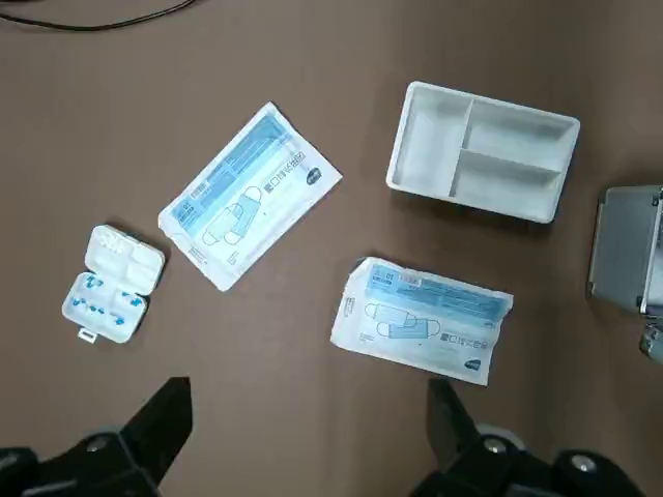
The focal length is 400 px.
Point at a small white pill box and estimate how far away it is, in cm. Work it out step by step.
Pixel: (105, 302)
Opposite edges: (90, 342), (132, 238)
Size in pixels = √((132 - 90)² + (342 - 238)²) = 112 px
True size ≈ 17.4 cm
Depth = focal length × true size / size in pixels = 400 × 17.4 / 112 = 62.1 cm
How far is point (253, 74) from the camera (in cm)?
56.4
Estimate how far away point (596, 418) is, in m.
0.614
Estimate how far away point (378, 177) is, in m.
0.578
